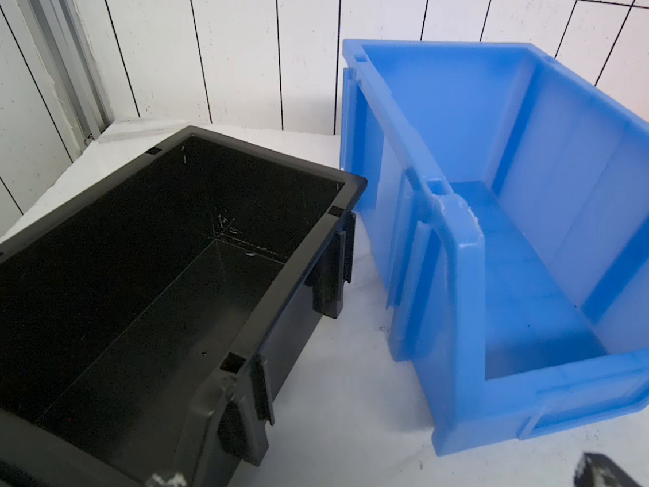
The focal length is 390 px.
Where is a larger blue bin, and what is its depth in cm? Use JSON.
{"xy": [570, 250], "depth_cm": 28.4}
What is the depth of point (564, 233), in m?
0.290
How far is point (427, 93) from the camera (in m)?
0.324
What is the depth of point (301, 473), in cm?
18.2
